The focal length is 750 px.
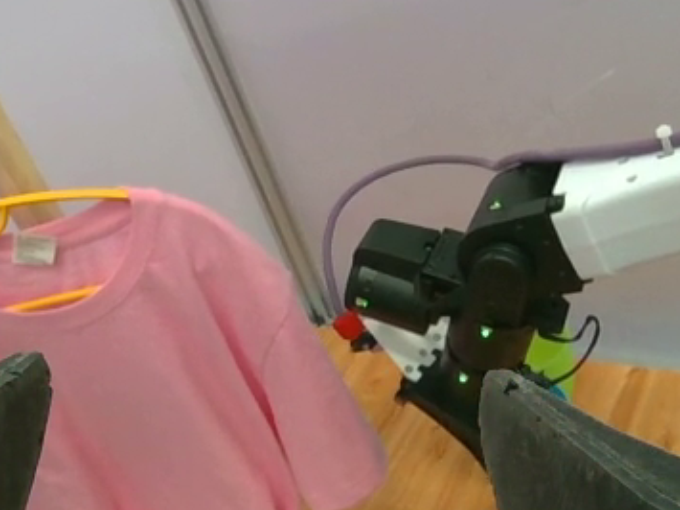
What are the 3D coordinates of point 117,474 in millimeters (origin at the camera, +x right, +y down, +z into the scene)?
(-207, 204, 672)

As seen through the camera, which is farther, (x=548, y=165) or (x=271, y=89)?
(x=271, y=89)

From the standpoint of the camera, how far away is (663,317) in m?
0.888

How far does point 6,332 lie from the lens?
560 mm

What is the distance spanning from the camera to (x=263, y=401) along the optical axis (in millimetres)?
633

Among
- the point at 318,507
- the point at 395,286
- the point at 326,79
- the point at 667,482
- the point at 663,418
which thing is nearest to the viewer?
the point at 667,482

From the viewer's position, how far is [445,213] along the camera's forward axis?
37.27 inches

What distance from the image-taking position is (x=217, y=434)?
24.54 inches

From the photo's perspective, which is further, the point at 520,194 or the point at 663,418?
the point at 663,418

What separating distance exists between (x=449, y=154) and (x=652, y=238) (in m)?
0.494

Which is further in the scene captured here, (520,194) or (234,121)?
(234,121)

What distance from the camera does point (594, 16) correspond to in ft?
2.368

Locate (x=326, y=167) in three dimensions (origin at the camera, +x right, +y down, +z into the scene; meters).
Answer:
(-0.020, -0.114, 0.994)

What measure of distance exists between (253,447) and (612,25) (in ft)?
1.650

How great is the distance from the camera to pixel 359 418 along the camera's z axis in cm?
63.4

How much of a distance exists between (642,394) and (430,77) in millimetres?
412

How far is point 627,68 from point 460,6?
170 mm

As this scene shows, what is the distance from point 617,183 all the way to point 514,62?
1.354 ft

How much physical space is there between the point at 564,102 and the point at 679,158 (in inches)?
15.92

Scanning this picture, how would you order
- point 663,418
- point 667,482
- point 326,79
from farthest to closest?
point 326,79
point 663,418
point 667,482

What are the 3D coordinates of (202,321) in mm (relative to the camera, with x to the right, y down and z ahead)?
(-106, 51, 567)

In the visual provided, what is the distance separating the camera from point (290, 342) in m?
0.586

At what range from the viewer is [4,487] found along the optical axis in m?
0.121
